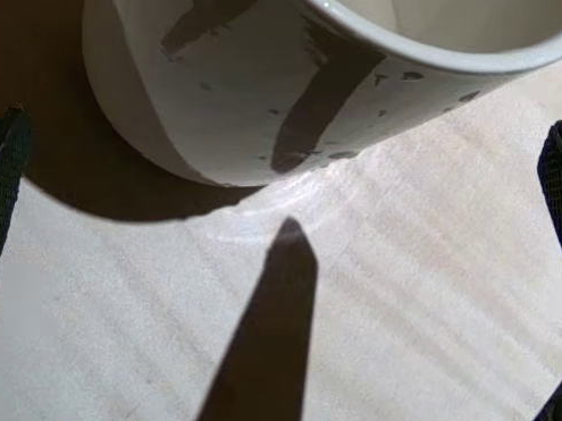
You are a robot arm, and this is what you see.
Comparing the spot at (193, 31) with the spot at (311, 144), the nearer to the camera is the spot at (193, 31).
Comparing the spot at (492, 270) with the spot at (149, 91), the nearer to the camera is the spot at (149, 91).
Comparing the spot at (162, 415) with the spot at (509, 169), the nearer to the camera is the spot at (162, 415).
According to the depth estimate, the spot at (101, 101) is 17 centimetres from the camera.
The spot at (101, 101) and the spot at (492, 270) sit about 12 centimetres from each other.
